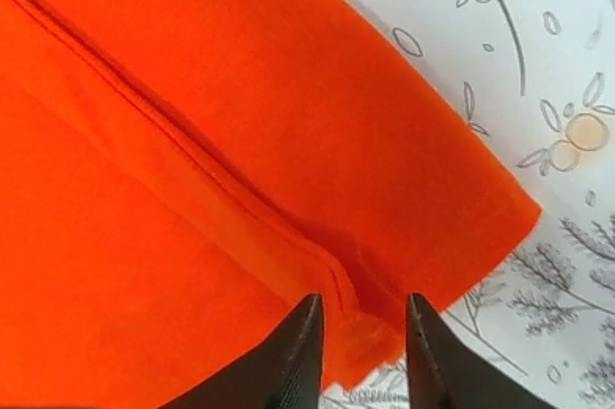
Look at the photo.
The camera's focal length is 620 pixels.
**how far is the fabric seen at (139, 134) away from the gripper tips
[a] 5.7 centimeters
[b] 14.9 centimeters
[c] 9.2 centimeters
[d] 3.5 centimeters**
[c]

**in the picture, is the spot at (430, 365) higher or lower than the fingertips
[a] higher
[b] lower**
[b]

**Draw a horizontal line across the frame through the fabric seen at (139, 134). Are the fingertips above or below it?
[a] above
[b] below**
[b]

